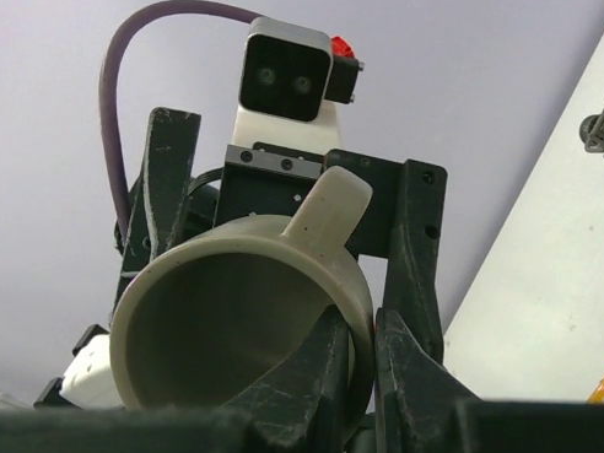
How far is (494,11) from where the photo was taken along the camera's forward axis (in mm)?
768

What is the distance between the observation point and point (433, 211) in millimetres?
251

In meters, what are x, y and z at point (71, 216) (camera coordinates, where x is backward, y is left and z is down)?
(-0.800, 0.322, -0.013)

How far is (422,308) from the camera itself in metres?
0.199

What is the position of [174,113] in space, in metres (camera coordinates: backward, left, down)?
(-0.251, 0.056, -0.050)

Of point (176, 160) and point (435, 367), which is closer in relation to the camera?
point (435, 367)

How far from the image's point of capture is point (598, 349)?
0.443 metres

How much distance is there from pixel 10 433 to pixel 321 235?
0.099 meters

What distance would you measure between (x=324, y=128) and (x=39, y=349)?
70.0 cm

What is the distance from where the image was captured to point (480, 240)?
80.1 centimetres

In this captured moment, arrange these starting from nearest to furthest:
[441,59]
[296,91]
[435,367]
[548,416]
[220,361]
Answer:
[548,416] → [435,367] → [220,361] → [296,91] → [441,59]

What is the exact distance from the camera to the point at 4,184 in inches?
31.38

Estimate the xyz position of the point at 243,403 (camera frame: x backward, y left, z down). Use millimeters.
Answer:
(-81, 9, 27)

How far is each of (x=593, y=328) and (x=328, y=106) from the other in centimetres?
34.9

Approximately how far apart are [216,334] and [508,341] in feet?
1.719

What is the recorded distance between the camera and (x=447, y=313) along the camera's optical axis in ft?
2.663

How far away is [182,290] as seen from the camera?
0.151m

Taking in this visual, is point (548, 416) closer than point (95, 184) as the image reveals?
Yes

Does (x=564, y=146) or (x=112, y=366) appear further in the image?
(x=564, y=146)

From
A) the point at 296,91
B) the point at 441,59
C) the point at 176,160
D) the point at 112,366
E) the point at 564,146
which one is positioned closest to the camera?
the point at 112,366

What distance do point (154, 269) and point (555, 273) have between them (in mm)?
545

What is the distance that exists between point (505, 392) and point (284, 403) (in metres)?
0.549

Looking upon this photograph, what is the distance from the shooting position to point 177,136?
24.8cm
